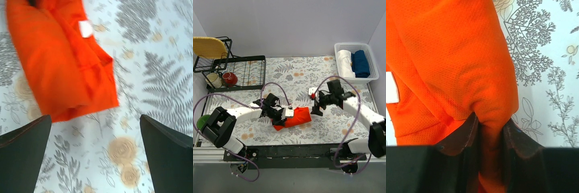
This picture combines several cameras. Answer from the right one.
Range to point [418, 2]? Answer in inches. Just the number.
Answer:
4.1
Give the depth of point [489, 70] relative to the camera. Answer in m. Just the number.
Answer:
0.109
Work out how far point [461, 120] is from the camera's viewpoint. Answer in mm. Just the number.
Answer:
139
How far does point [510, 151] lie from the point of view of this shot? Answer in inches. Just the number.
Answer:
2.7
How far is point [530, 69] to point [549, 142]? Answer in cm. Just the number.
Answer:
7.3
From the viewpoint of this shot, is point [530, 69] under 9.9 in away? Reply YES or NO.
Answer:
YES
